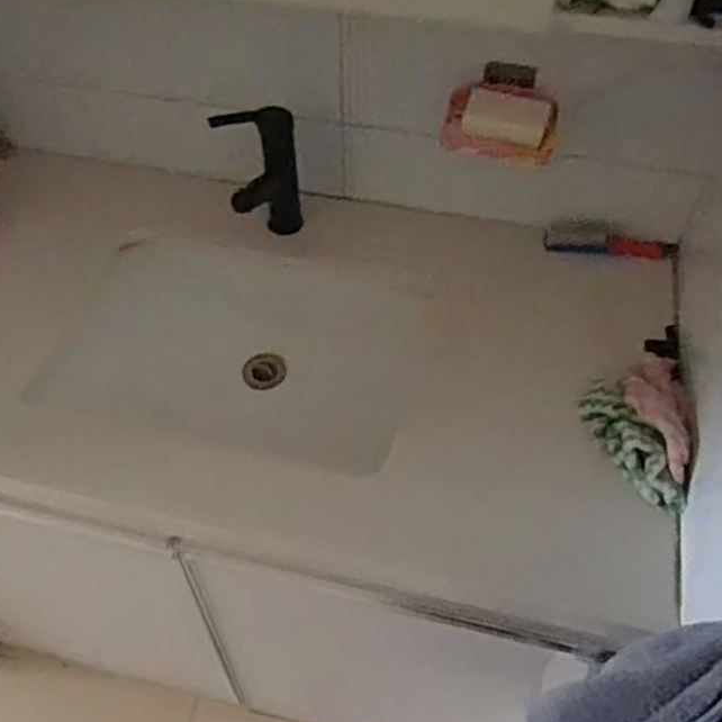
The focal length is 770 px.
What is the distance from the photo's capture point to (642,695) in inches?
23.45

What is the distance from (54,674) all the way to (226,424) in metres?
0.790

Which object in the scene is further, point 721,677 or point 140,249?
point 140,249

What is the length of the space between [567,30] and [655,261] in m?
0.307

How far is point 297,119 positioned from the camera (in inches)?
40.51

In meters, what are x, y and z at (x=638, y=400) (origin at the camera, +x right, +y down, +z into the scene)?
(0.312, 0.045, 0.875)

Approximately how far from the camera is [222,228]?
1.100 meters

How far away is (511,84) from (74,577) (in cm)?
115.4

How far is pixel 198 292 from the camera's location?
1.096 metres

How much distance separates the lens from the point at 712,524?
688 millimetres

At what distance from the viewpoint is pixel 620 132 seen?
3.292 feet

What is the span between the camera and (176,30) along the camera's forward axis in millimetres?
1001

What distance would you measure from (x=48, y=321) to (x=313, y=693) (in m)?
0.759

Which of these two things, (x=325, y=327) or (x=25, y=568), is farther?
(x=25, y=568)

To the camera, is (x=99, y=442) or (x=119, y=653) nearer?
(x=99, y=442)

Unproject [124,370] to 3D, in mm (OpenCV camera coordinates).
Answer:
(-330, 13, 1065)

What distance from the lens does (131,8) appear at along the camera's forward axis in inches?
39.12

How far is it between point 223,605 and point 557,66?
995 millimetres

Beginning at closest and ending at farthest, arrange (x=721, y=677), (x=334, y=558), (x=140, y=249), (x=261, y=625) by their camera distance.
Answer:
(x=721, y=677)
(x=334, y=558)
(x=140, y=249)
(x=261, y=625)

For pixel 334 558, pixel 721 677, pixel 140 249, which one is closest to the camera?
pixel 721 677

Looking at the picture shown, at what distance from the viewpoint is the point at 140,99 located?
3.469ft

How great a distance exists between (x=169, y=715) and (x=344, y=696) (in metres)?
0.409

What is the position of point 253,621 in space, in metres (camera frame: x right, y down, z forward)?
(-0.186, 0.451, 1.318)
